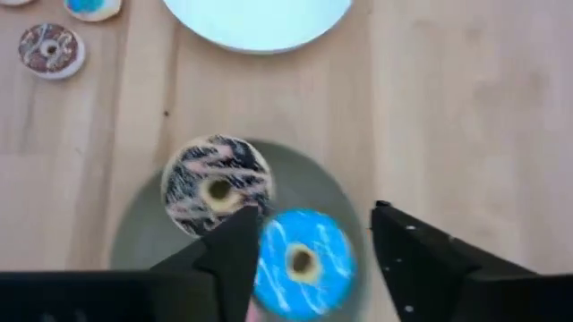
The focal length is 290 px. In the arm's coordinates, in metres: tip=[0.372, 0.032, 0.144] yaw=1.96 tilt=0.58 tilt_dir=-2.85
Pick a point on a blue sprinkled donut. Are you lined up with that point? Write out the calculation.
Blue sprinkled donut: at (307, 264)
Where the gripper would land: (292, 218)
Offset right in the picture ≈ 0.012 m
Offset up in the picture ≈ -0.034 m
Picture right, in the arm's axes = (cos(yaw), sin(yaw)) = (cos(1.96), sin(1.96)) = (-0.379, 0.925)
Picture up, in the arm's axes = (-sin(yaw), cos(yaw)) = (-0.925, -0.379)
Move = offset right × picture right + offset up × picture up = 0.012 × (-0.379, 0.925) + (-0.034) × (-0.925, -0.379) = (0.027, 0.024) m
New position = tip + move = (0.372, 0.032) + (0.027, 0.024) = (0.399, 0.056) m
Length of the move = √(0.027² + 0.024²) = 0.036 m
Lined up (within 0.02 m)? 0.036 ≥ 0.02, so no
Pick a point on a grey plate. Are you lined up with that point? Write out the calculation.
Grey plate: at (149, 238)
Where the gripper would land: (292, 218)
Offset right in the picture ≈ -0.114 m
Offset up in the picture ≈ -0.016 m
Picture right, in the arm's axes = (cos(yaw), sin(yaw)) = (cos(1.96), sin(1.96)) = (-0.379, 0.925)
Picture up, in the arm's axes = (-sin(yaw), cos(yaw)) = (-0.925, -0.379)
Move = offset right × picture right + offset up × picture up = -0.114 × (-0.379, 0.925) + (-0.016) × (-0.925, -0.379) = (0.058, -0.099) m
New position = tip + move = (0.372, 0.032) + (0.058, -0.099) = (0.430, -0.067) m
Length of the move = √(0.058² + (-0.099)²) = 0.115 m
Lined up (within 0.02 m)? 0.115 ≥ 0.02, so no
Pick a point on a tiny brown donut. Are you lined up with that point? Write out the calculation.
Tiny brown donut: at (50, 48)
Where the gripper would land: (292, 218)
Offset right in the picture ≈ -0.204 m
Offset up in the picture ≈ 0.138 m
Picture right, in the arm's axes = (cos(yaw), sin(yaw)) = (cos(1.96), sin(1.96)) = (-0.379, 0.925)
Picture up, in the arm's axes = (-sin(yaw), cos(yaw)) = (-0.925, -0.379)
Move = offset right × picture right + offset up × picture up = -0.204 × (-0.379, 0.925) + 0.138 × (-0.925, -0.379) = (-0.050, -0.241) m
New position = tip + move = (0.372, 0.032) + (-0.050, -0.241) = (0.322, -0.209) m
Length of the move = √((-0.050)² + (-0.241)²) = 0.246 m
Lined up (within 0.02 m)? 0.246 ≥ 0.02, so no
